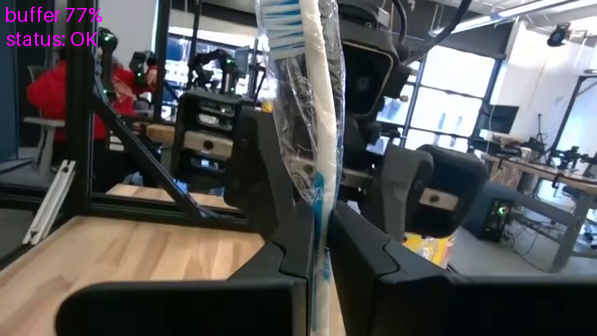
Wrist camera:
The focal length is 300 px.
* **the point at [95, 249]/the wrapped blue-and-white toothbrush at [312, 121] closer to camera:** the wrapped blue-and-white toothbrush at [312, 121]
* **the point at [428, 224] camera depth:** 0.19 metres
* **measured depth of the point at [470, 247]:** 2.75 metres
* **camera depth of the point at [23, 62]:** 2.86 metres
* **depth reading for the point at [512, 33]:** 4.40 metres
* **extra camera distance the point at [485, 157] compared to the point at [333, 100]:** 3.51 metres
